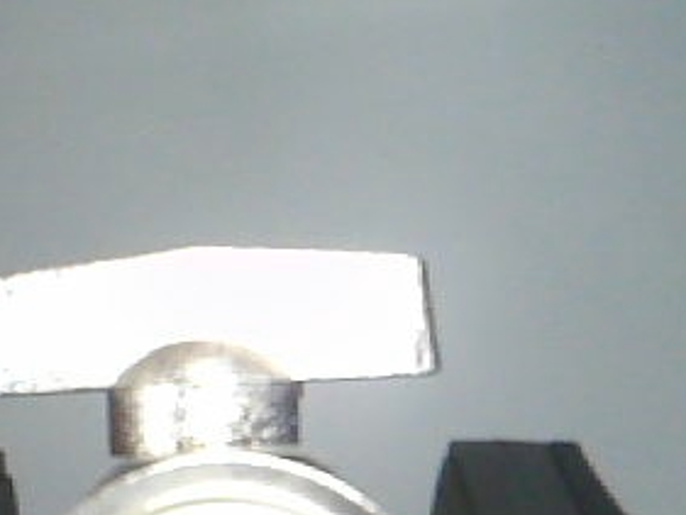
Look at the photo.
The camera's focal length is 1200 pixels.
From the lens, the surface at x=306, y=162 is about 1.559 metres away.
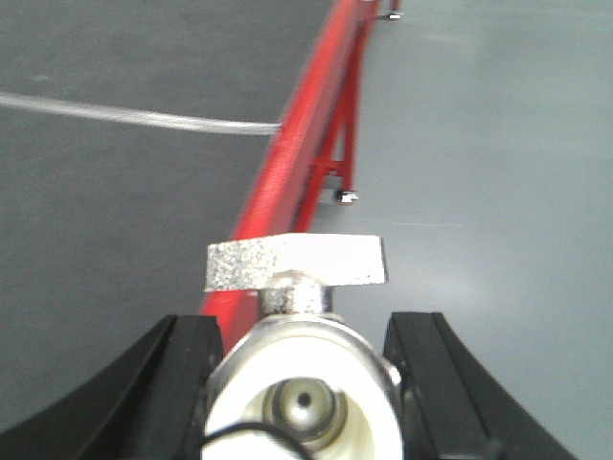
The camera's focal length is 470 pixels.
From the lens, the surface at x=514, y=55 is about 2.168 metres away.
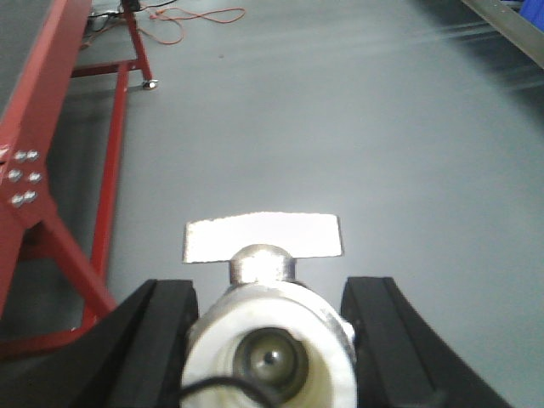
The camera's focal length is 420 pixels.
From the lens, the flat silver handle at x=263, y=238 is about 0.243 metres away.
